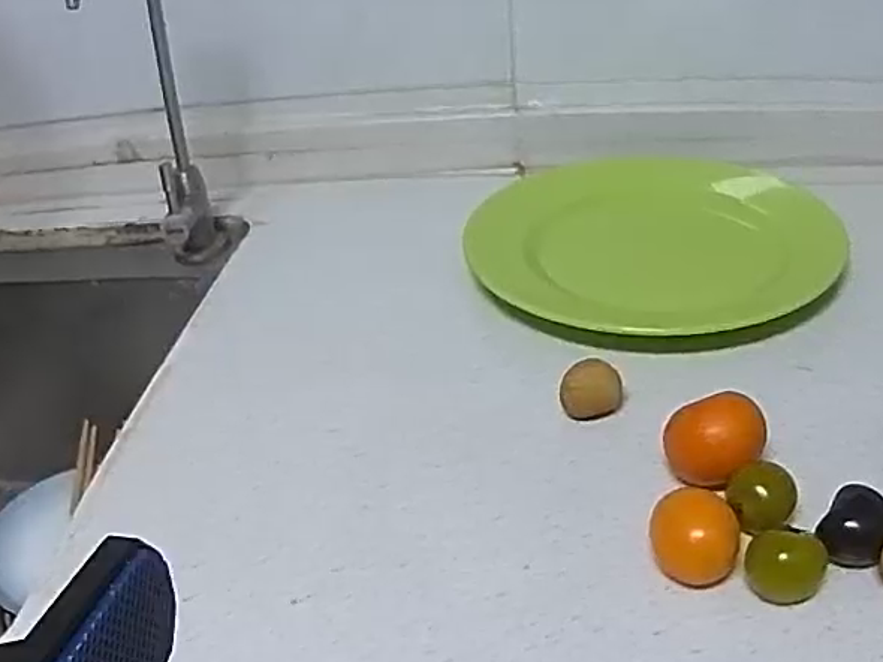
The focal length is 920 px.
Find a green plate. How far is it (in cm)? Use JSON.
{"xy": [600, 244], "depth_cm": 54.5}
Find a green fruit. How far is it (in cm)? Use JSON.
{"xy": [758, 487], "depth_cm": 33.1}
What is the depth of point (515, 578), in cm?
32.6
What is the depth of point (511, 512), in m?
0.36
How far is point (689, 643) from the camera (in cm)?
29.5
